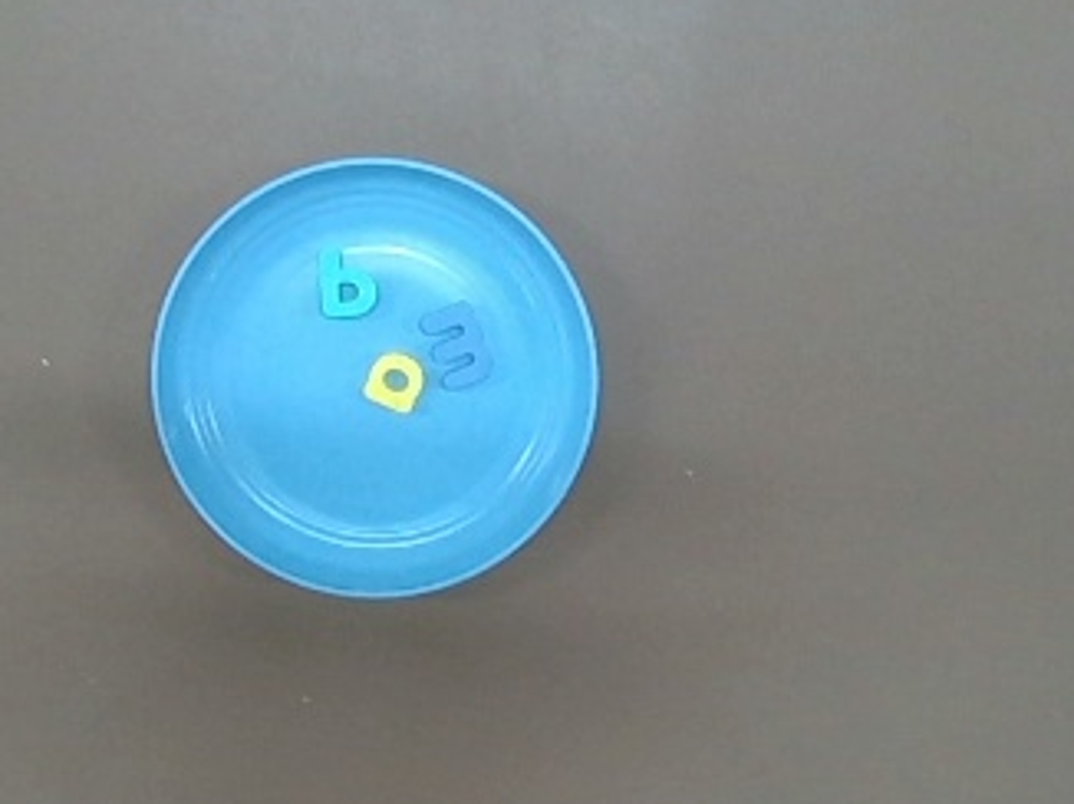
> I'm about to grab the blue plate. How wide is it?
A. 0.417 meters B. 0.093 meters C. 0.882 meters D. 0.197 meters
D. 0.197 meters
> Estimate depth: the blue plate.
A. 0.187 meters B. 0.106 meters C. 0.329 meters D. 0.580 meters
D. 0.580 meters
